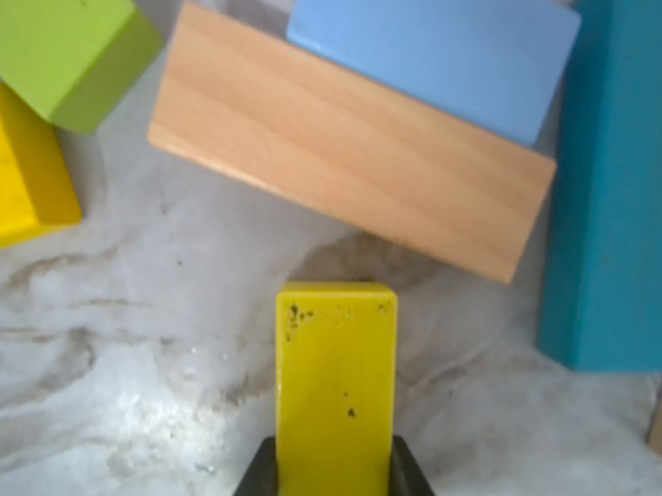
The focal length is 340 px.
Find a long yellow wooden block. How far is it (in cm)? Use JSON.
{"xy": [335, 320], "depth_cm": 7.6}
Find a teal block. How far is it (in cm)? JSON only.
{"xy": [645, 66], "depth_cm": 7.6}
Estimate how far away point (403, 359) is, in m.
0.096
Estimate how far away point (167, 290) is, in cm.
9.0
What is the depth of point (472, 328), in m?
0.096
